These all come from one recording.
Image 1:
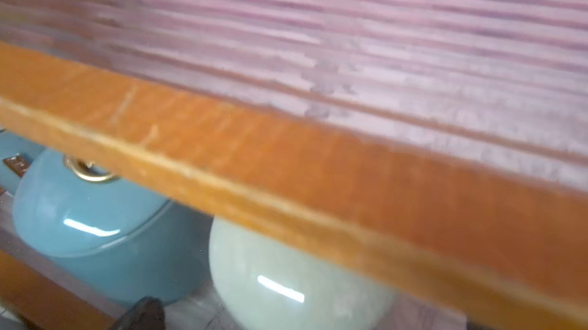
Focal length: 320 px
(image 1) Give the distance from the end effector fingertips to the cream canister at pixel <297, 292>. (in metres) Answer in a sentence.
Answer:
The gap between the jaw tips and the cream canister at pixel <297, 292> is about 0.008 m.
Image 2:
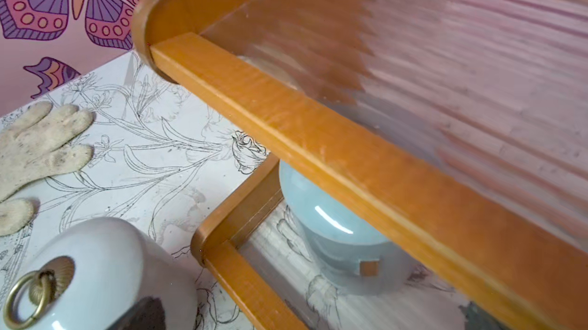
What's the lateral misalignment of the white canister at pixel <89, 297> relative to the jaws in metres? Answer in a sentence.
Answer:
The lateral offset of the white canister at pixel <89, 297> from the gripper fingertips is 0.108 m left.
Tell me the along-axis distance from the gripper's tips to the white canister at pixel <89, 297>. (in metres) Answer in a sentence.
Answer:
For the fingertips to be even with the white canister at pixel <89, 297>, the arm must advance 0.040 m.
